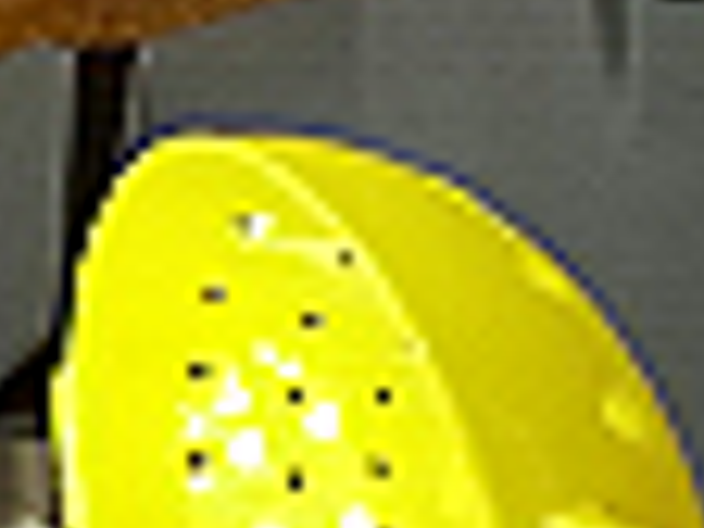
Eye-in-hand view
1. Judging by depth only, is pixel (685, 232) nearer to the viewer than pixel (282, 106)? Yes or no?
yes
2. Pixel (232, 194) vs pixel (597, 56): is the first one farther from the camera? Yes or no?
no
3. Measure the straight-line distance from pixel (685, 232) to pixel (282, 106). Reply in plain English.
My estimate is 0.266 meters.
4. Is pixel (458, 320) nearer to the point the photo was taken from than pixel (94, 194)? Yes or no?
yes
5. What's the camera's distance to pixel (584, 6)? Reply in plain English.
The depth is 0.511 meters.
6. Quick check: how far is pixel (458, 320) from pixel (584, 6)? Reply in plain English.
0.386 meters
